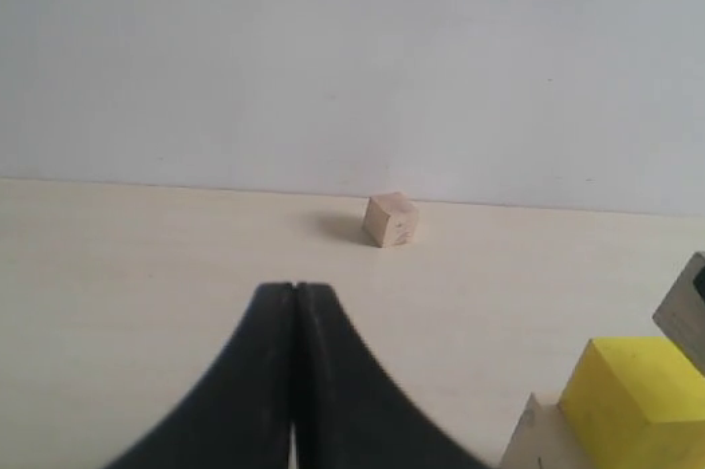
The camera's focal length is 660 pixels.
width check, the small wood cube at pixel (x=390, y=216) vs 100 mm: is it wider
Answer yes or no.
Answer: no
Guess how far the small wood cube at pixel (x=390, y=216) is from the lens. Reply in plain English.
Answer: It's about 669 mm away.
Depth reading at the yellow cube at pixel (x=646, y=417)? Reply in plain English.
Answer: 347 mm or so.
